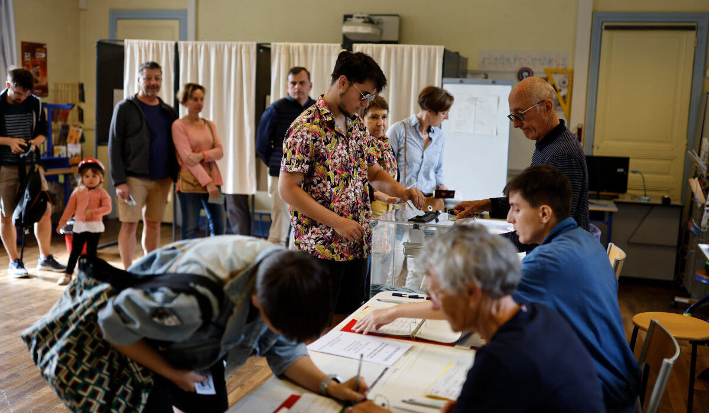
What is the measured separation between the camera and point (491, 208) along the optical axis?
2.68 meters

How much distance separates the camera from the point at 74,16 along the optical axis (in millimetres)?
7281

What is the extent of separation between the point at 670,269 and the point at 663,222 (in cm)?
43

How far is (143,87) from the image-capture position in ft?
14.4

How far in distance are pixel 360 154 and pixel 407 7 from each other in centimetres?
434

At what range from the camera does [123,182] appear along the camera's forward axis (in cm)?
435

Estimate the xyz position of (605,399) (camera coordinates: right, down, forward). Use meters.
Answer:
(0.62, 0.48, 1.48)

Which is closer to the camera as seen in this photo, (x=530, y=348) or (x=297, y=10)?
(x=530, y=348)

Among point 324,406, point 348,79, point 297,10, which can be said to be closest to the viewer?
point 324,406

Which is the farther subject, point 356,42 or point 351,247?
point 356,42

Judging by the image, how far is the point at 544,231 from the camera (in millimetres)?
1664

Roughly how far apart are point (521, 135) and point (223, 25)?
3.52 m

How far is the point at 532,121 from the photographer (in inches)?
97.9

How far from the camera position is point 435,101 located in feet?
12.6

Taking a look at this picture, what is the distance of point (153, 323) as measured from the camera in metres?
1.17

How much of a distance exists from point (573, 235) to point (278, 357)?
83 cm

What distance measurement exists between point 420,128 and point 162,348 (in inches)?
116

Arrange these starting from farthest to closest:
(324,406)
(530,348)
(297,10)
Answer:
(297,10) > (324,406) > (530,348)

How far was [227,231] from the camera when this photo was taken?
22.0ft

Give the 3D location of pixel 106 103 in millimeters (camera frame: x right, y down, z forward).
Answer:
(-2491, -1034, 6055)

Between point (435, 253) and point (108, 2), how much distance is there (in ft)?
24.0

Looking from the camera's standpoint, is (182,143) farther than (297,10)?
No

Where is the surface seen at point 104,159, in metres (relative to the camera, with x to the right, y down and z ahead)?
(-3.08, -0.58, 7.45)
